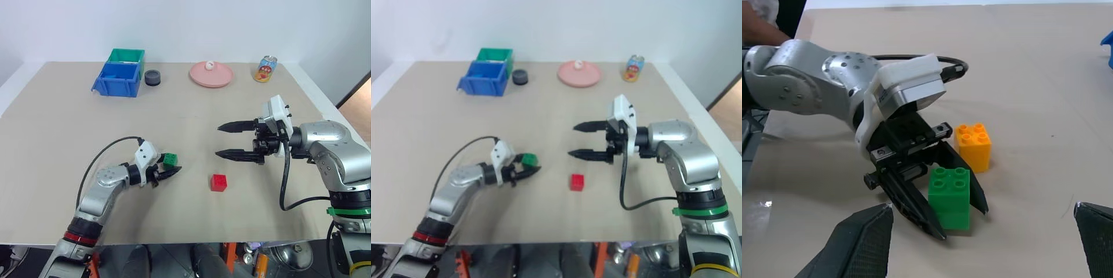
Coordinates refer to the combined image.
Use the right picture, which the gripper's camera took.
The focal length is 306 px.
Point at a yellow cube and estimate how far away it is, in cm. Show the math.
Pixel: (975, 146)
Edges: (955, 147), (991, 147)
Size in the image = 991 − 955 = 36 px
True size ≈ 3.0 cm
Distance = focal length × true size / size in the image = 306 × 3.0 / 36 = 25.5 cm
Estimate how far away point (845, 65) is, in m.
0.234
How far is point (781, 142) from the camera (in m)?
0.308
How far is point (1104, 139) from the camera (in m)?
0.331
